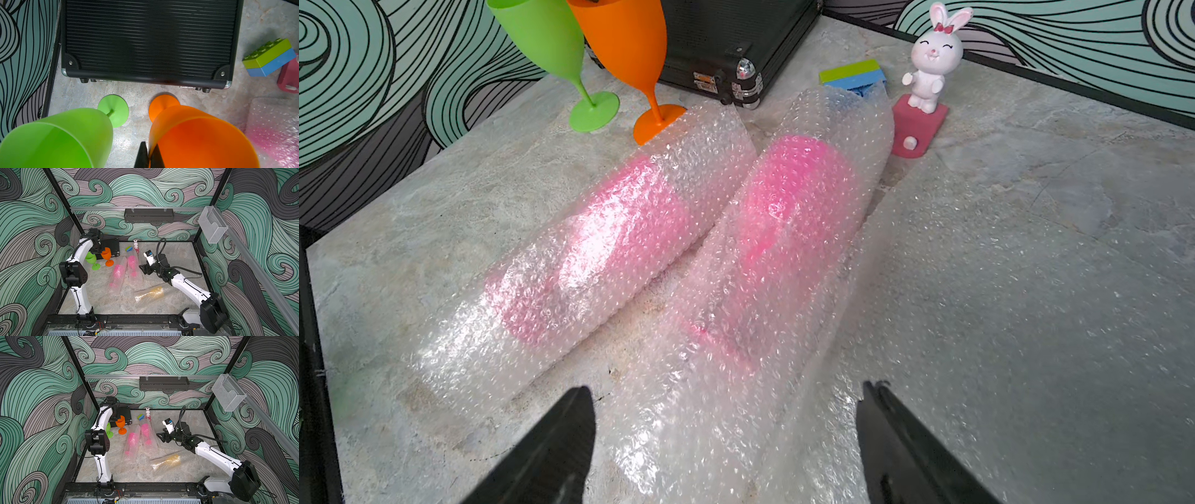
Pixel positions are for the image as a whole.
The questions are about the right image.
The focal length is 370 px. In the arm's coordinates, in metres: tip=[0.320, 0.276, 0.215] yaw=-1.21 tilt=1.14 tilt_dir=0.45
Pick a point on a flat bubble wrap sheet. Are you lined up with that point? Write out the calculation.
Flat bubble wrap sheet: pixel (1037, 327)
Spot straight below the gripper: (769, 471)
Gap right in the image: about 0.200 m
Gap up in the image: about 0.079 m
Image right, in the arm's axes = (cos(yaw), sin(yaw)) = (cos(-1.21), sin(-1.21)) = (0.353, -0.936)
Image up, in the arm's axes = (-sin(yaw), cos(yaw)) = (0.936, 0.353)
Move = gap right * image right + gap up * image up = 0.200 * (0.353, -0.936) + 0.079 * (0.936, 0.353) = (0.145, -0.159) m
New position = tip + move = (0.320, 0.276) + (0.145, -0.159) = (0.465, 0.117) m
Length of the move = sqrt(0.145^2 + (-0.159)^2) = 0.215 m
Lined up (within 0.02 m)? 0.215 >= 0.02, so no
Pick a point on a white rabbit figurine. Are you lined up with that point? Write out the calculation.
White rabbit figurine: pixel (931, 60)
Spot straight below the gripper: (769, 471)
Gap right in the image: about 0.180 m
Gap up in the image: about 0.290 m
Image right, in the arm's axes = (cos(yaw), sin(yaw)) = (cos(-1.21), sin(-1.21)) = (0.353, -0.936)
Image up, in the arm's axes = (-sin(yaw), cos(yaw)) = (0.936, 0.353)
Move = gap right * image right + gap up * image up = 0.180 * (0.353, -0.936) + 0.290 * (0.936, 0.353) = (0.335, -0.066) m
New position = tip + move = (0.320, 0.276) + (0.335, -0.066) = (0.655, 0.210) m
Length of the move = sqrt(0.335^2 + (-0.066)^2) = 0.341 m
Lined up (within 0.02 m)? 0.341 >= 0.02, so no
